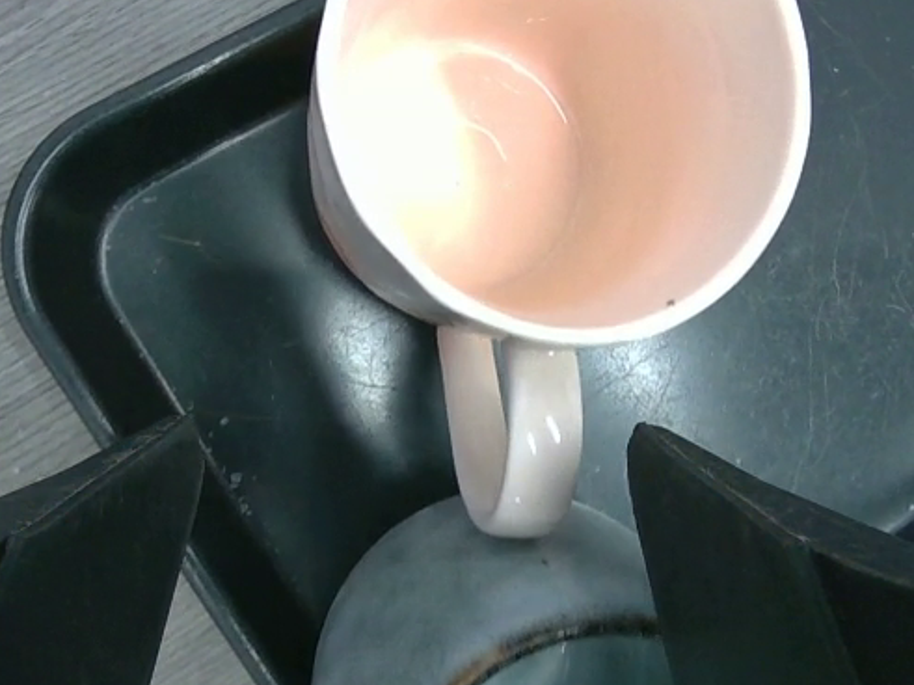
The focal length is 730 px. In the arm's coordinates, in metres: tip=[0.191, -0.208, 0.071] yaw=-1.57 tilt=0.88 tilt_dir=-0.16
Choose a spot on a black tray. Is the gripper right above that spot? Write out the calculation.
Black tray: pixel (175, 278)
Spot straight below the gripper: (374, 407)
Error right in the image ≈ -0.053 m
Error up in the image ≈ 0.035 m
Image right, in the arm's axes = (cos(yaw), sin(yaw)) = (cos(-1.57), sin(-1.57)) = (0.001, -1.000)
Image up, in the arm's axes = (-sin(yaw), cos(yaw)) = (1.000, 0.001)
Move = error right · image right + error up · image up = -0.053 · (0.001, -1.000) + 0.035 · (1.000, 0.001) = (0.035, 0.053) m
Target = tip + move = (0.191, -0.208) + (0.035, 0.053) = (0.226, -0.155) m
Length of the move = √(0.035² + 0.053²) = 0.064 m
Lined up (within 0.02 m)? 0.064 ≥ 0.02, so no
